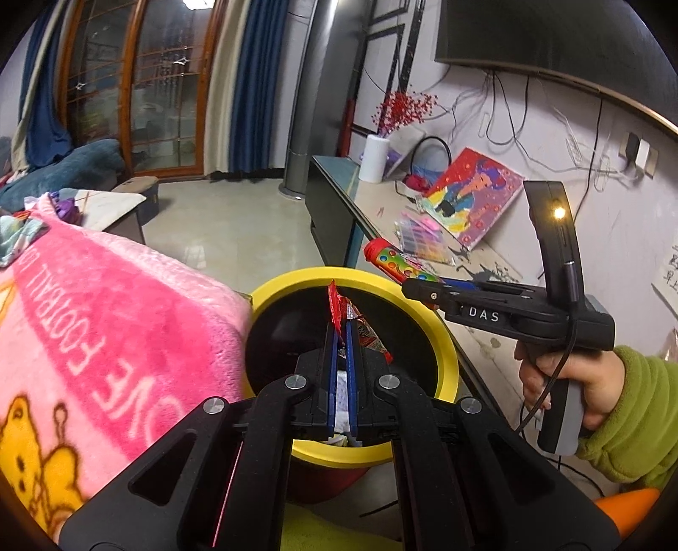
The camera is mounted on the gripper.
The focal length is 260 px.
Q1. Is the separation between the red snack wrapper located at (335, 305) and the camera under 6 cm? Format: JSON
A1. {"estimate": false}

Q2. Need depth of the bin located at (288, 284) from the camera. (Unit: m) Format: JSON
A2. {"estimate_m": 0.344}

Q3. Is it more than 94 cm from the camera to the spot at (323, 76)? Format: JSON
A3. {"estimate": true}

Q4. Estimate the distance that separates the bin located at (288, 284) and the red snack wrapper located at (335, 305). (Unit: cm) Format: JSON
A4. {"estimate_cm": 21.9}

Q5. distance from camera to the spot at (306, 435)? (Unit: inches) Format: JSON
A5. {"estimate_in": 2.5}

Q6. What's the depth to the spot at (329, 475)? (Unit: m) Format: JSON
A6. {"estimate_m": 0.336}

